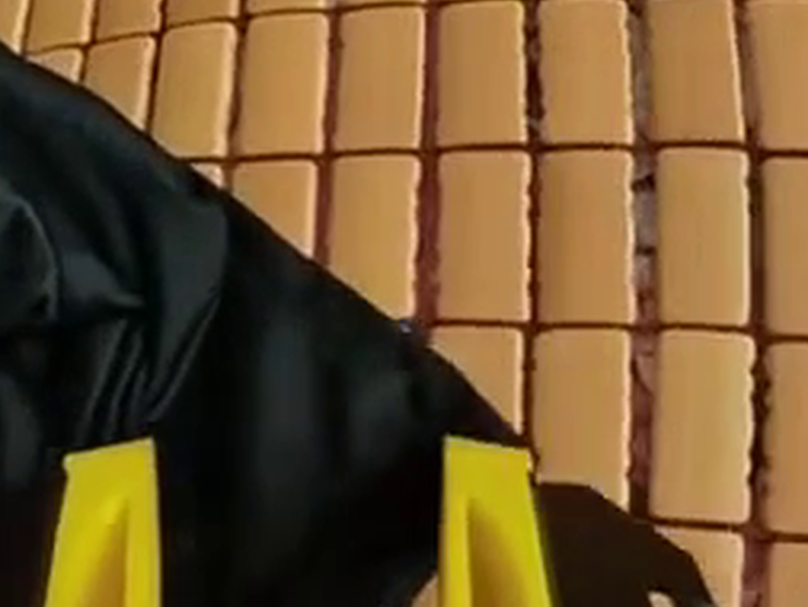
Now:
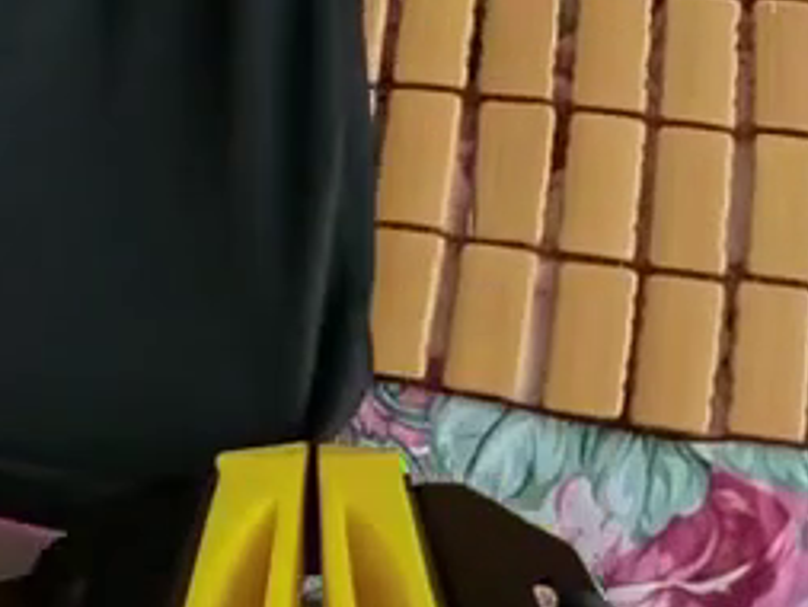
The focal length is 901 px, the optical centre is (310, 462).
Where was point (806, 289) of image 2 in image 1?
out of view
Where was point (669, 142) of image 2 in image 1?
out of view
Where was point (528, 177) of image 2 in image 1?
out of view
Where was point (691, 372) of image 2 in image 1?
out of view
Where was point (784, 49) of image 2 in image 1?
out of view
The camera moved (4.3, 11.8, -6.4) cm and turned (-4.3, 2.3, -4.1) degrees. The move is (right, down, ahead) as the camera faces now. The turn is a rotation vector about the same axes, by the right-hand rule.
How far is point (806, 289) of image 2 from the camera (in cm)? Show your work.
Same point in image 1: out of view, so can't triangulate
Estimated depth ≈ 22.8 cm
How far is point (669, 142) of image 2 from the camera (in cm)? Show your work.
Same point in image 1: out of view, so can't triangulate
Estimated depth ≈ 24.0 cm
